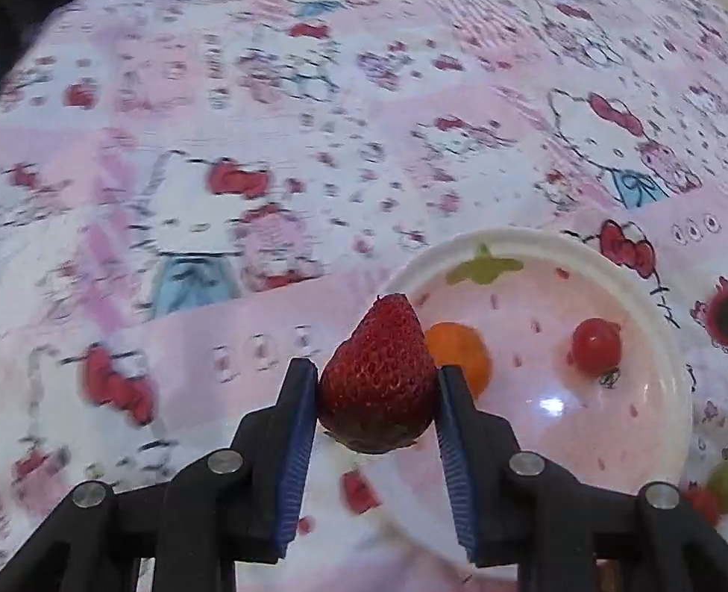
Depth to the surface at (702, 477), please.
Approximately 0.208 meters.

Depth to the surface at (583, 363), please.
Approximately 0.239 meters.

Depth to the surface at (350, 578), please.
Approximately 0.178 meters.

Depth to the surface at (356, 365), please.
Approximately 0.109 meters.

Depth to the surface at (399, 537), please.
Approximately 0.192 meters.

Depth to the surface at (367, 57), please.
Approximately 0.379 meters.

